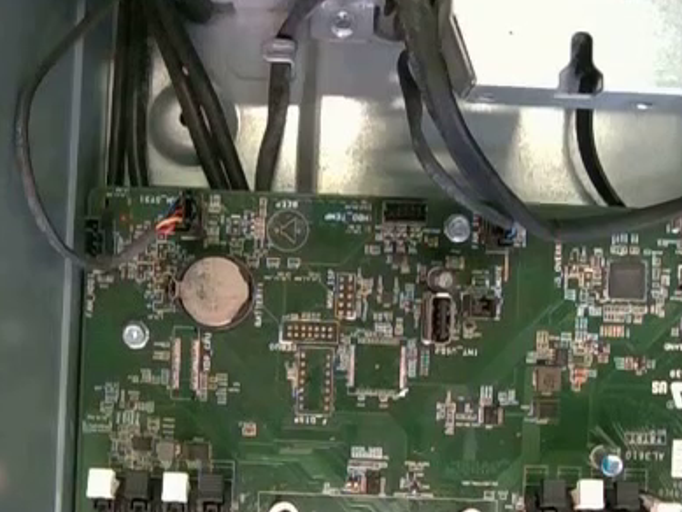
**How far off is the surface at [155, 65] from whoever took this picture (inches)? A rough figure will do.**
9 in

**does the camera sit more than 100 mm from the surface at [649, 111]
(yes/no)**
yes

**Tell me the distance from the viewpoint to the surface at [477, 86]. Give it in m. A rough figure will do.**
0.13 m

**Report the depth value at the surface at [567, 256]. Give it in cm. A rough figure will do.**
21 cm

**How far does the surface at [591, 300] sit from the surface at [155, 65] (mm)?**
156 mm

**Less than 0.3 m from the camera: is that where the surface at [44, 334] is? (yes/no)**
yes

